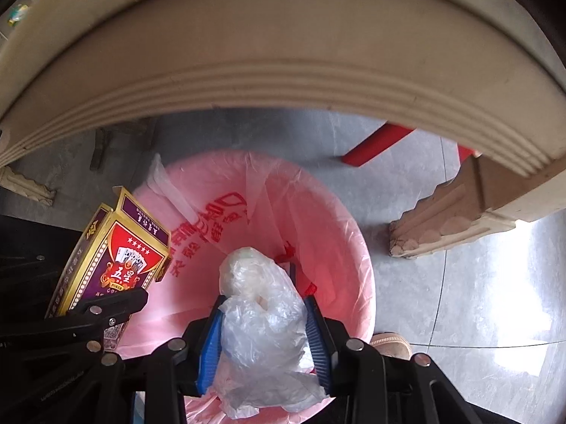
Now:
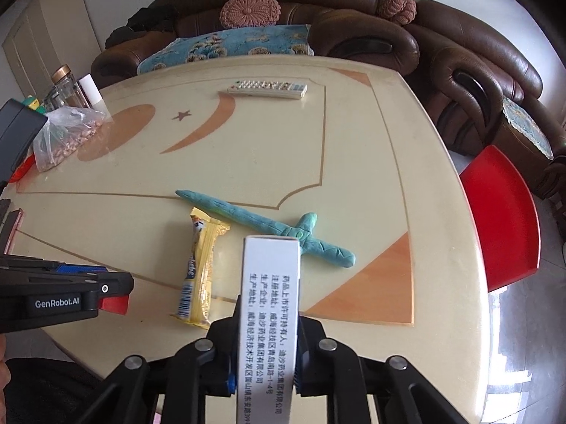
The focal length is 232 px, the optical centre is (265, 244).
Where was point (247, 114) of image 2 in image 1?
out of view
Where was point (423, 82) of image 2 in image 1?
out of view
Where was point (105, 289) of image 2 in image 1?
moved
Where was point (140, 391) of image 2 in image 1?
on the gripper
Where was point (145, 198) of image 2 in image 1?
out of view
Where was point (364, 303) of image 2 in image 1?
out of view
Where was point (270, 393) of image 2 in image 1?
moved
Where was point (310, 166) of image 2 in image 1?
out of view
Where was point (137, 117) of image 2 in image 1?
out of view
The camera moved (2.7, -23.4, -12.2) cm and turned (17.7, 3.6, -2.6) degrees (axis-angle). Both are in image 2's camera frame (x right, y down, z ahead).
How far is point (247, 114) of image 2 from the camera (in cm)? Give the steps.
In image 1: out of view, so can't triangulate
Depth ≈ 33.0 cm
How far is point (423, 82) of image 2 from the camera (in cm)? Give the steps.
In image 1: out of view, so can't triangulate
Depth ≈ 71.0 cm
